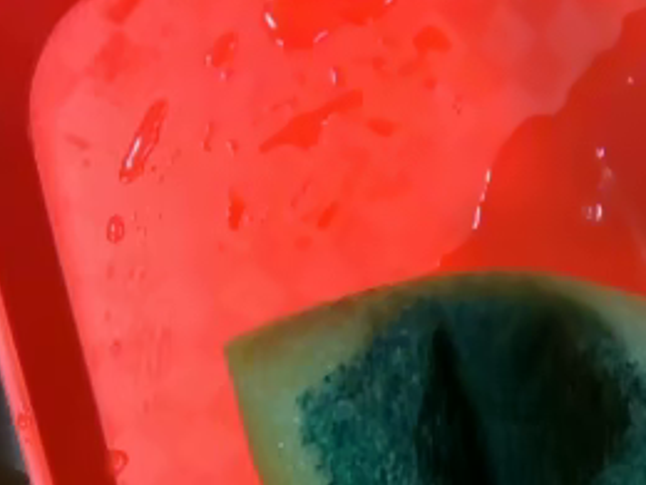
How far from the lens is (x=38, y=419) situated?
187 mm

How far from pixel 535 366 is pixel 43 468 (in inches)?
5.55

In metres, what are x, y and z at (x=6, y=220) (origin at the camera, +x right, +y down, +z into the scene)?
(-0.064, -0.004, 0.186)

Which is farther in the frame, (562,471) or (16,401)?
(16,401)

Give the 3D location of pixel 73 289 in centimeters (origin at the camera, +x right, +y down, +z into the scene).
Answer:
(-5.4, 1.1, 19.6)

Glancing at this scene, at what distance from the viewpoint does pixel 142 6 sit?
7.49 inches

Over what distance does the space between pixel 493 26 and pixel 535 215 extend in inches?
1.88

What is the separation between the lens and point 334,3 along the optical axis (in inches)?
7.63

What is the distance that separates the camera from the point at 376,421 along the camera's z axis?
0.077m

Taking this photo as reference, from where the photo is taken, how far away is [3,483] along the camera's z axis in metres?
0.202

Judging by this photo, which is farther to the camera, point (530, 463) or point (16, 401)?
point (16, 401)

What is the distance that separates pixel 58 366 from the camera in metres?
0.193

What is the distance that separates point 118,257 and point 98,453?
0.152ft

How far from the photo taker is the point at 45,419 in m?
0.189

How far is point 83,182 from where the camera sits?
193mm

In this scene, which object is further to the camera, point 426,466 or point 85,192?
point 85,192

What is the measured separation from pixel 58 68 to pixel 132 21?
0.061 feet

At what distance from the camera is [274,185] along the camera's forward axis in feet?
0.648

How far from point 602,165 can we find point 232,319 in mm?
102

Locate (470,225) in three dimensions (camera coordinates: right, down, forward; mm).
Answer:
(38, -5, 203)

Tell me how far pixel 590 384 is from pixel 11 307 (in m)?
0.142
